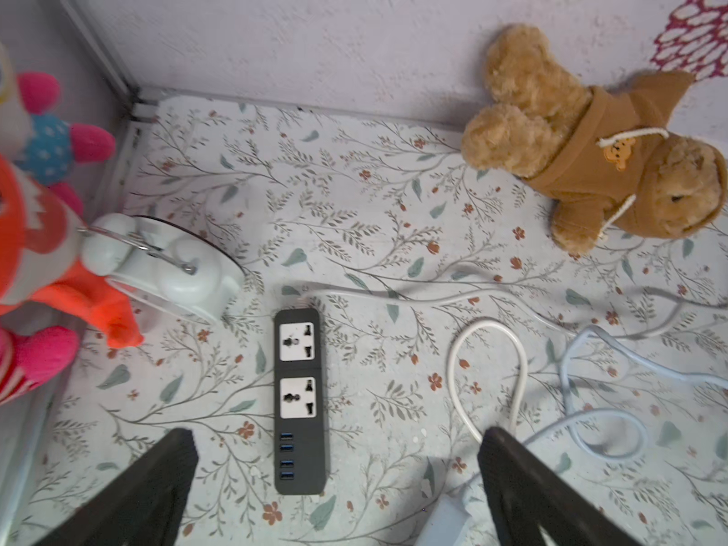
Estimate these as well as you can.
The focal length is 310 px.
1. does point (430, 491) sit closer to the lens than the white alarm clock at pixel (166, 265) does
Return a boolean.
false
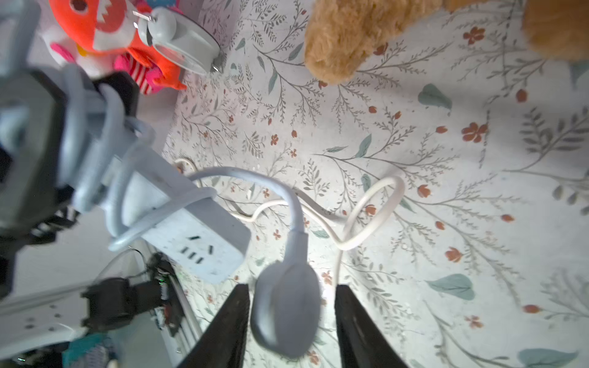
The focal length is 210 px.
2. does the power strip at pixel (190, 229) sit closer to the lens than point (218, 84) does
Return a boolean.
true
